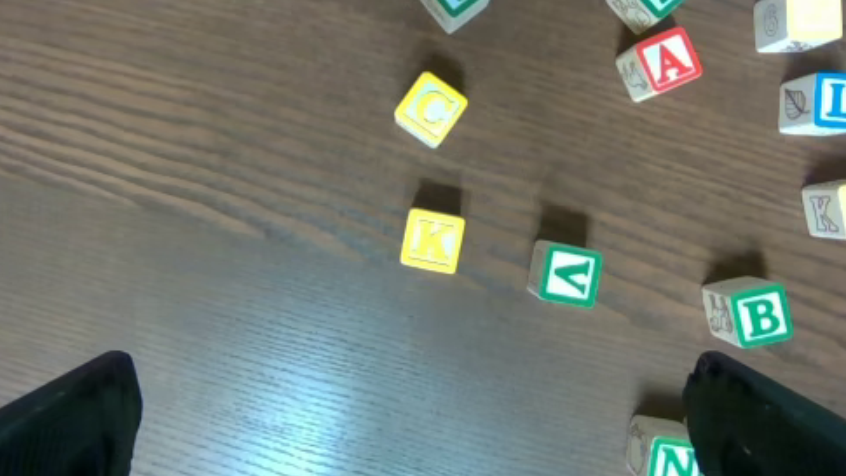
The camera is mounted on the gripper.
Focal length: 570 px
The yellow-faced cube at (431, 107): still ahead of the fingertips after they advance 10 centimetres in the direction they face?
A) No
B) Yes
B
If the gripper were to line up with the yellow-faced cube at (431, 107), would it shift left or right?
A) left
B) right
B
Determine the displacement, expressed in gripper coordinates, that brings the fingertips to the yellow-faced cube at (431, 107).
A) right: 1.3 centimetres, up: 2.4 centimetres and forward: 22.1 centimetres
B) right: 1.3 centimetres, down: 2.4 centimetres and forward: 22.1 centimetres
B
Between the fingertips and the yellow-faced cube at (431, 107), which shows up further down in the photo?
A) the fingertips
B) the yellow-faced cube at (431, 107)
A
